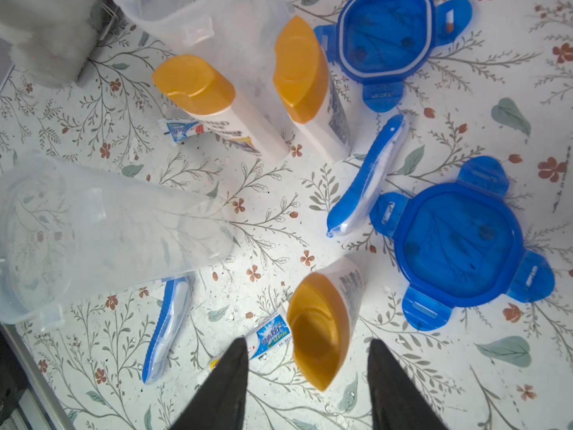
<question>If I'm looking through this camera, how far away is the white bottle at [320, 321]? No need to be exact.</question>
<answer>11cm.</answer>
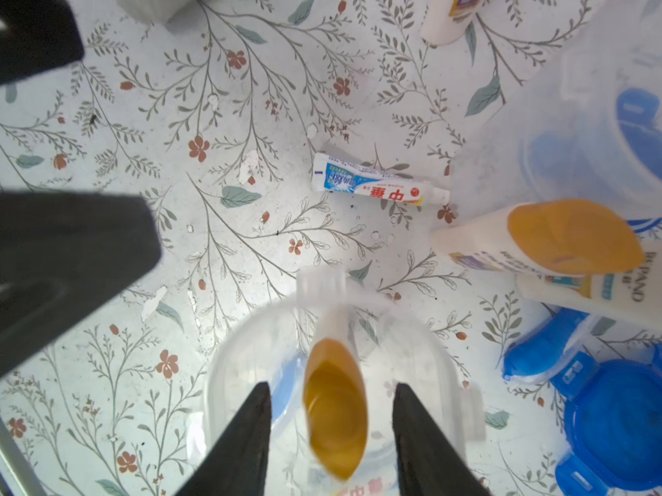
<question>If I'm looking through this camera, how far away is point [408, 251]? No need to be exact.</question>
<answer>22cm.</answer>
